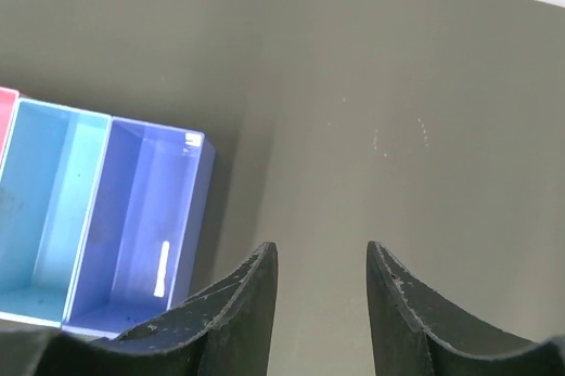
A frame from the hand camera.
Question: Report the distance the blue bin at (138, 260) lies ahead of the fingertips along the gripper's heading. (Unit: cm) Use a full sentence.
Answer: Moving straight along its axis, the tool tip reaches the level of the blue bin at (138, 260) after 12.4 centimeters.

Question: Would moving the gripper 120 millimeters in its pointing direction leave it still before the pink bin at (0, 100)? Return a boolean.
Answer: True

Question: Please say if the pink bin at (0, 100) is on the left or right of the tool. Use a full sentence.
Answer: Relative to the end effector, the pink bin at (0, 100) falls on the left.

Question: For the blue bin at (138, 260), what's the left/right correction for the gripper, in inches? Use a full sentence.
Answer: The lateral offset of the blue bin at (138, 260) from the gripper fingertips is 6.9 inches left.

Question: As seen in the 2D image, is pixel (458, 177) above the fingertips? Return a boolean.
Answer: True.

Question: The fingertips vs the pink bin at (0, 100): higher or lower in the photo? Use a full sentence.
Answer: In the photo, the fingertips appear lower than the pink bin at (0, 100).

